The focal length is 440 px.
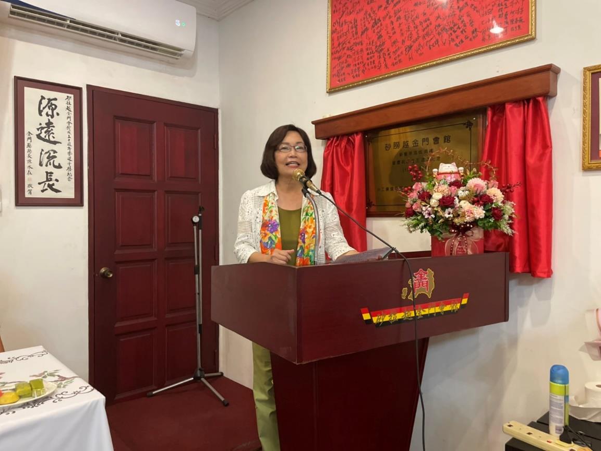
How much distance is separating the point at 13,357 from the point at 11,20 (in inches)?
79.8

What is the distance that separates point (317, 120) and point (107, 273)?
1736mm

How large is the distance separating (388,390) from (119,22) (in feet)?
8.89

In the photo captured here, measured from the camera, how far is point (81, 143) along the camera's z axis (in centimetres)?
290

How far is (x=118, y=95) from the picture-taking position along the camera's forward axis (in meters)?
3.04

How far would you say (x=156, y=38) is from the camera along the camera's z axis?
9.90ft

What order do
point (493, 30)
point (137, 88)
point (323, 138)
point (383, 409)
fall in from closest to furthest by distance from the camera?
point (383, 409), point (493, 30), point (323, 138), point (137, 88)

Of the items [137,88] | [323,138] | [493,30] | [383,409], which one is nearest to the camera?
[383,409]

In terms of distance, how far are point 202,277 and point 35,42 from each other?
1.90 meters

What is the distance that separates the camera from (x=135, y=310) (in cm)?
314

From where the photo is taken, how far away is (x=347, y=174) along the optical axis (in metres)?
2.49

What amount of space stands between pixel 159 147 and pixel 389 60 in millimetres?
1774

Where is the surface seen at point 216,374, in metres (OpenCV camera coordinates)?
(-0.66, 1.17, 3.47)

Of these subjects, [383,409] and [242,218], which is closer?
[383,409]

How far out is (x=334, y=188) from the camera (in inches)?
99.7

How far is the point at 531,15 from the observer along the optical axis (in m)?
1.81

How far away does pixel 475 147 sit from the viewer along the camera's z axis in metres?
2.00

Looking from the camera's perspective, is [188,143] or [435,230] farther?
[188,143]

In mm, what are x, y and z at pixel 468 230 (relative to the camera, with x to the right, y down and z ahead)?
(632, 21, 1661)

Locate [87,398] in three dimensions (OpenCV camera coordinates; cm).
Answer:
(-64, 52, 132)

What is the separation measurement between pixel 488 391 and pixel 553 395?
1.86 ft

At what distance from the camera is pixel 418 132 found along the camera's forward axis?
2196 mm

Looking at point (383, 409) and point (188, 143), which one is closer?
point (383, 409)
